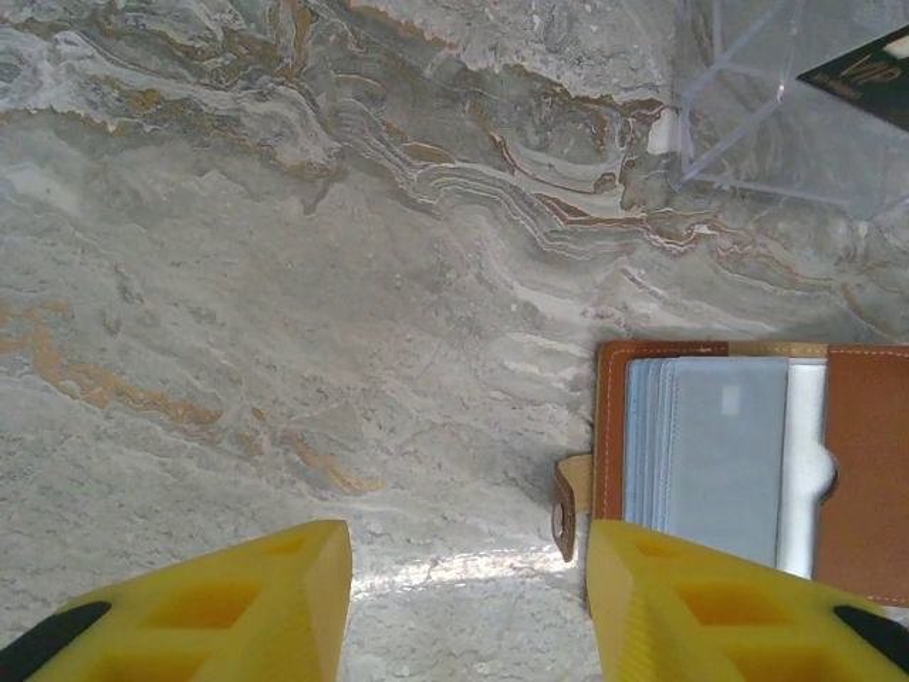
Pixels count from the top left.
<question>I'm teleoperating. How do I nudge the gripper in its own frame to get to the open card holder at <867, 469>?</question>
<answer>16.1 centimetres right, 7.0 centimetres down, 11.1 centimetres forward.</answer>
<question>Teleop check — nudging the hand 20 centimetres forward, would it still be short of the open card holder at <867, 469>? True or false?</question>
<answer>False.</answer>
